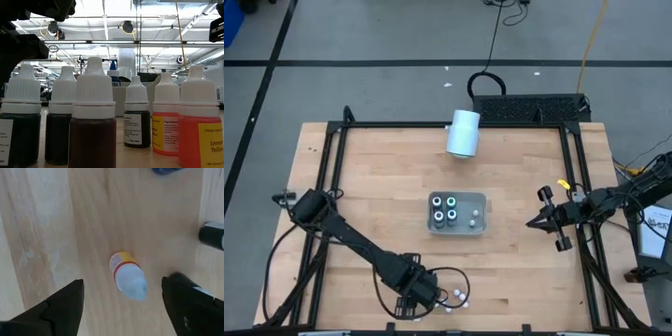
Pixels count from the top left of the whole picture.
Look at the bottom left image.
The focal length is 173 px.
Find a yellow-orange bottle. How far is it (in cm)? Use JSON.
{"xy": [127, 276], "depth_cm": 9.5}
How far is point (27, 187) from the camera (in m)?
0.107
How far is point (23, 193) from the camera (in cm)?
10.7
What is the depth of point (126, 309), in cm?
14.5
